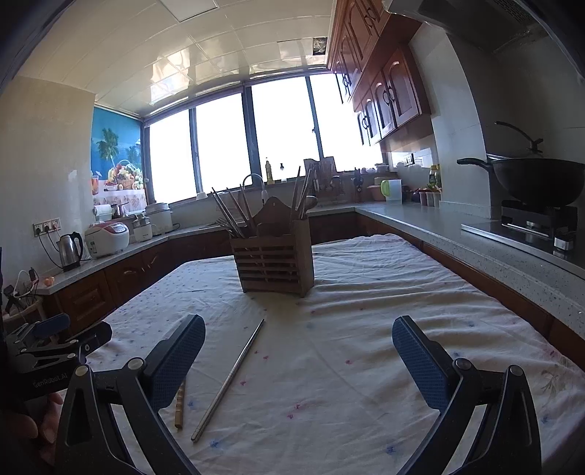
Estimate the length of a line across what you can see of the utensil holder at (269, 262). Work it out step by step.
Actual size ≈ 15.6 cm
Edges: (238, 273), (312, 255)
Size in the image = sqrt((312 - 238)^2 + (273 - 255)^2) = 76 px
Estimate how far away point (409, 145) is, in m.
1.49
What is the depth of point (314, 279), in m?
0.46
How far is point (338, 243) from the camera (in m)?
0.72
